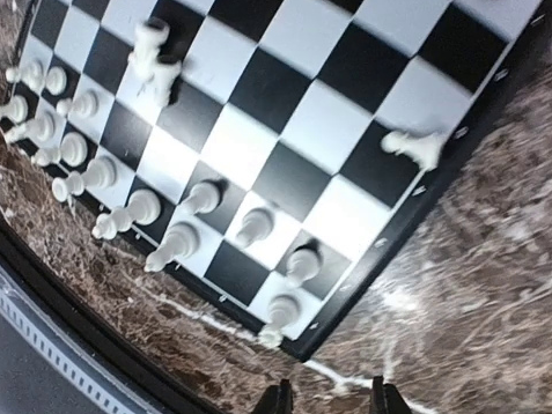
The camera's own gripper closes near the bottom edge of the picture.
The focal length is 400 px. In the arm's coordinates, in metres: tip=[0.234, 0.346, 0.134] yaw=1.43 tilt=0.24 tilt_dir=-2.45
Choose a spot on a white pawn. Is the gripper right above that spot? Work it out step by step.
White pawn: pixel (179, 242)
Going straight down, the gripper lands at: (369, 247)
Error right in the image ≈ -0.099 m
Error up in the image ≈ -0.001 m
Image right, in the arm's axes = (cos(yaw), sin(yaw)) = (cos(1.43), sin(1.43)) = (0.140, 0.990)
Image up, in the arm's axes = (-sin(yaw), cos(yaw)) = (-0.990, 0.140)
Move = error right × image right + error up × image up = -0.099 × (0.140, 0.990) + (-0.001) × (-0.990, 0.140) = (-0.013, -0.098) m
Goal = tip + move = (0.234, 0.346) + (-0.013, -0.098) = (0.221, 0.248) m
Distance to move = √((-0.013)² + (-0.098)²) = 0.099 m
Lined up (within 0.02 m)? 0.099 ≥ 0.02, so no
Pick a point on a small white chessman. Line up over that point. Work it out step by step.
Small white chessman: pixel (144, 209)
Going straight down, the gripper lands at: (369, 247)
Error right in the image ≈ -0.119 m
Error up in the image ≈ 0.016 m
Image right, in the arm's axes = (cos(yaw), sin(yaw)) = (cos(1.43), sin(1.43)) = (0.140, 0.990)
Image up, in the arm's axes = (-sin(yaw), cos(yaw)) = (-0.990, 0.140)
Move = error right × image right + error up × image up = -0.119 × (0.140, 0.990) + 0.016 × (-0.990, 0.140) = (-0.033, -0.116) m
Goal = tip + move = (0.234, 0.346) + (-0.033, -0.116) = (0.201, 0.230) m
Distance to move = √((-0.033)² + (-0.116)²) = 0.121 m
Lined up to begin with (within 0.02 m)? 0.121 ≥ 0.02, so no
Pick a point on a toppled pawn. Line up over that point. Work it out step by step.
Toppled pawn: pixel (14, 109)
Going straight down, the gripper lands at: (369, 247)
Error right in the image ≈ -0.230 m
Error up in the image ≈ 0.078 m
Image right, in the arm's axes = (cos(yaw), sin(yaw)) = (cos(1.43), sin(1.43)) = (0.140, 0.990)
Image up, in the arm's axes = (-sin(yaw), cos(yaw)) = (-0.990, 0.140)
Move = error right × image right + error up × image up = -0.230 × (0.140, 0.990) + 0.078 × (-0.990, 0.140) = (-0.109, -0.217) m
Goal = tip + move = (0.234, 0.346) + (-0.109, -0.217) = (0.125, 0.129) m
Distance to move = √((-0.109)² + (-0.217)²) = 0.243 m
Lined up to begin with (within 0.02 m)? 0.243 ≥ 0.02, so no
